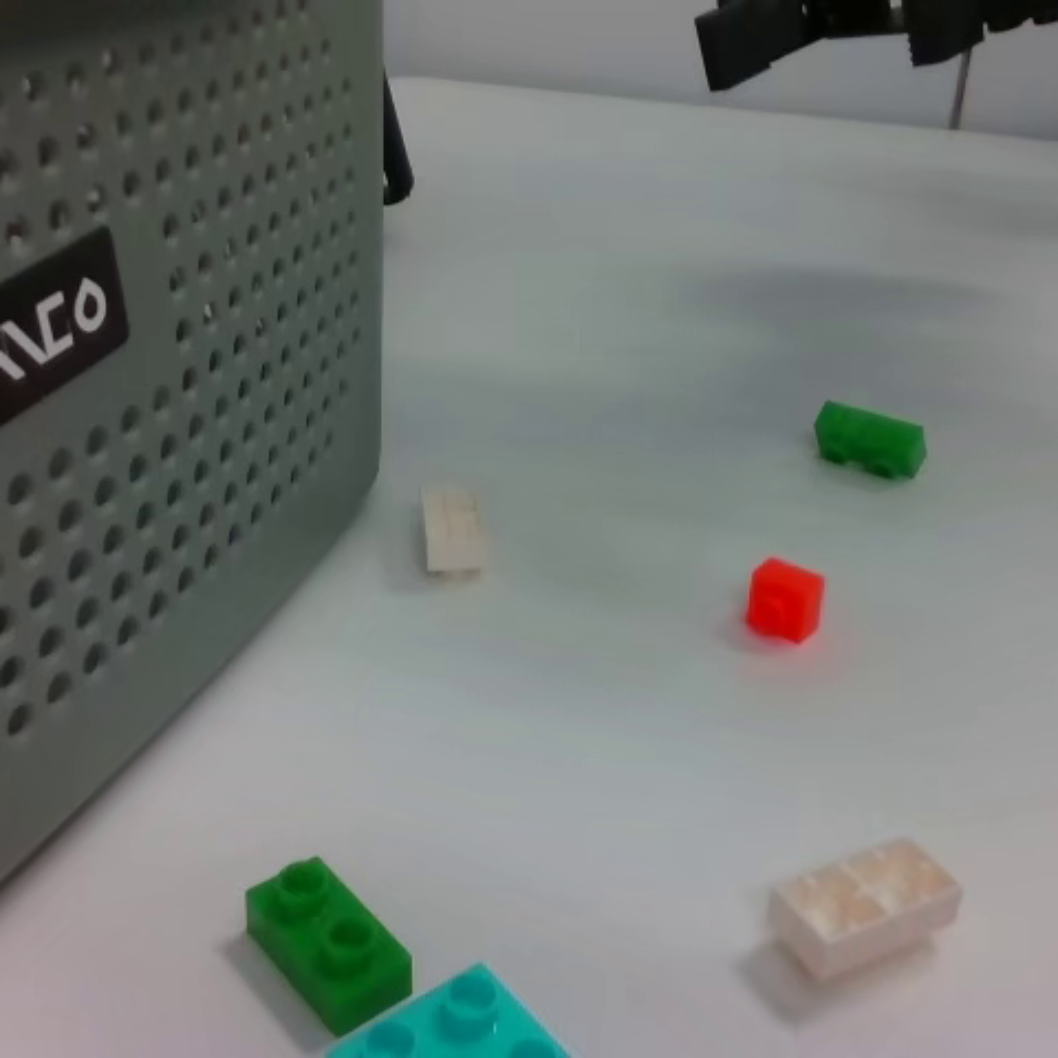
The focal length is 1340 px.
**Question:** If the green block at <322, 937> tows the red block at <787, 594> behind it, which way is the pair heading in the image, right or left?
**Answer:** Left

**Question:** Working up from the photo's lower edge, would the red block at <787, 594> be met sooner than the green block at <322, 937>?
**Answer:** No

**Question:** If the red block at <787, 594> and the teal block at <468, 1015> were towed in a line straight toward the camera, would the red block at <787, 594> be in front?
**Answer:** No

**Question:** If the green block at <322, 937> and the red block at <787, 594> swapped places, which one would move rightward in the picture, the red block at <787, 594> or the green block at <322, 937>?
**Answer:** The green block

